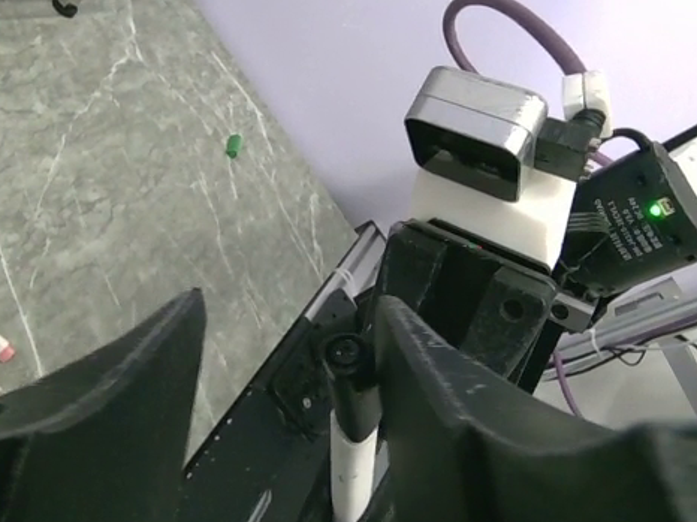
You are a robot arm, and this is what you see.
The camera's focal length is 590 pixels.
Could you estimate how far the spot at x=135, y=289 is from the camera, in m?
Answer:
The depth is 0.462 m.
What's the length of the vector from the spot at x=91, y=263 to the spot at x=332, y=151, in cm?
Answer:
~45.3 cm
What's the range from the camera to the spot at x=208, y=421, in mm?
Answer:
Roughly 464 mm.
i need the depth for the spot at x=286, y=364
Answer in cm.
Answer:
55.6 cm or so.
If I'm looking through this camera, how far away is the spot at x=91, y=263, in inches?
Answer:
The spot at x=91, y=263 sits about 17.3 in away.
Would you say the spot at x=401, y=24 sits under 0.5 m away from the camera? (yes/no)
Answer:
No.
